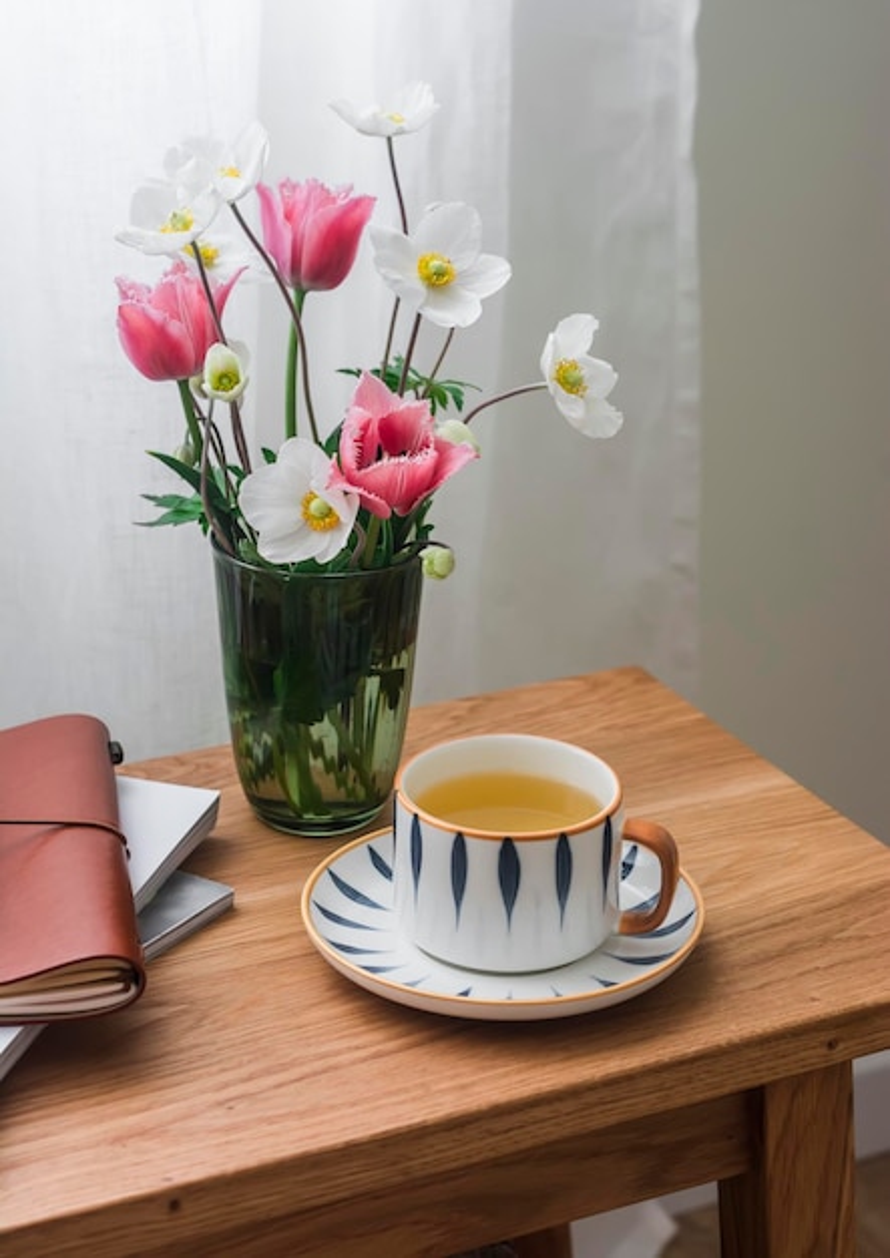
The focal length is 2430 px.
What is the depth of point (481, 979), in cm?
98.5
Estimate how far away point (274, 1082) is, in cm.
94.9
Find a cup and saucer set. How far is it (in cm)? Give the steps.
Location: (507, 887)
Endpoints: (306, 891), (696, 887)
Size in the image = √((696 − 306)² + (891 − 887)²) = 390 px
Actual size ≈ 15.9 cm
Distance = focal length × actual size / size in the image = 2430 × 15.9 / 390 = 99.1 cm
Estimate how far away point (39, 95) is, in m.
1.257
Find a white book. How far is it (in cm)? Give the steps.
Location: (161, 828)
Endpoints: (137, 911), (177, 782)
Size in the image = √((177 − 137)² + (911 − 782)²) = 135 px
Actual size ≈ 6.0 cm
Distance = focal length × actual size / size in the image = 2430 × 6.0 / 135 = 108.0 cm
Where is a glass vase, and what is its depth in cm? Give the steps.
Location: (318, 688)
Endpoints: (316, 575), (318, 834)
Size in the image = √((318 − 316)² + (834 − 575)²) = 259 px
Actual size ≈ 11.7 cm
Distance = focal length × actual size / size in the image = 2430 × 11.7 / 259 = 109.8 cm
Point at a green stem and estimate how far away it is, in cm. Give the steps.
Location: (292, 312)
Endpoints: (234, 203), (320, 443)
Size in the image = √((320 − 234)² + (443 − 203)²) = 255 px
Actual size ≈ 11.2 cm
Distance = focal length × actual size / size in the image = 2430 × 11.2 / 255 = 106.7 cm
